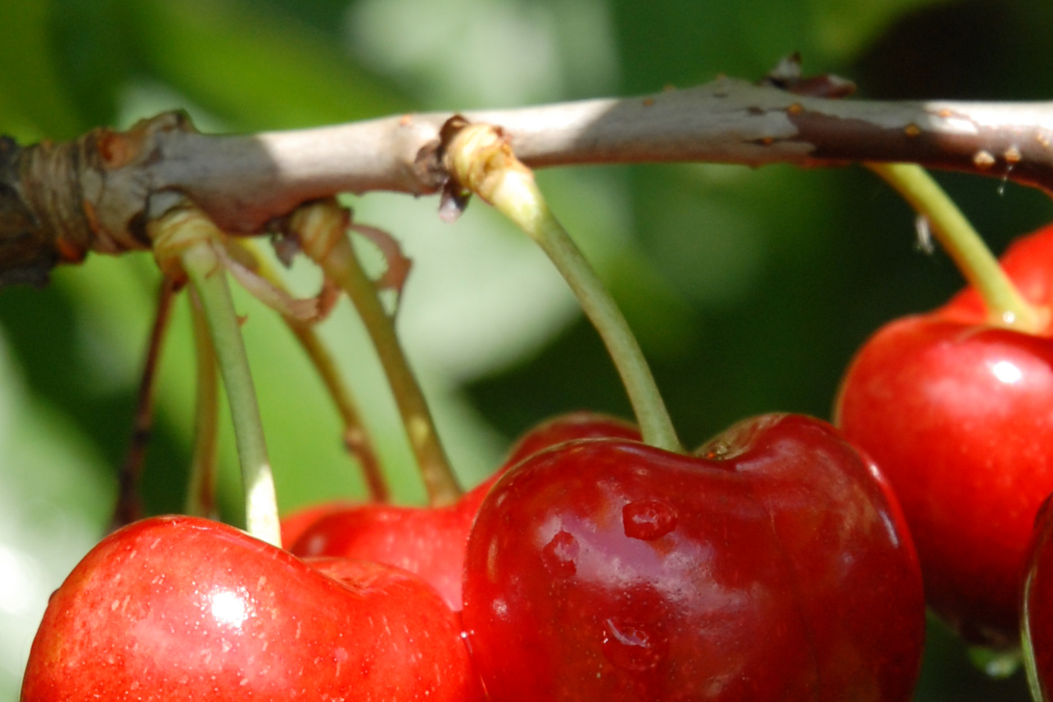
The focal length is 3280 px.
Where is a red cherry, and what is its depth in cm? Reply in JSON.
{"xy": [697, 621], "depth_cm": 16.7}
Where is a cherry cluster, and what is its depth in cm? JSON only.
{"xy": [688, 600], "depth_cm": 16.7}
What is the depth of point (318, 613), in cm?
16.6
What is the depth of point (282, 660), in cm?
16.4
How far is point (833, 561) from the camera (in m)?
0.171
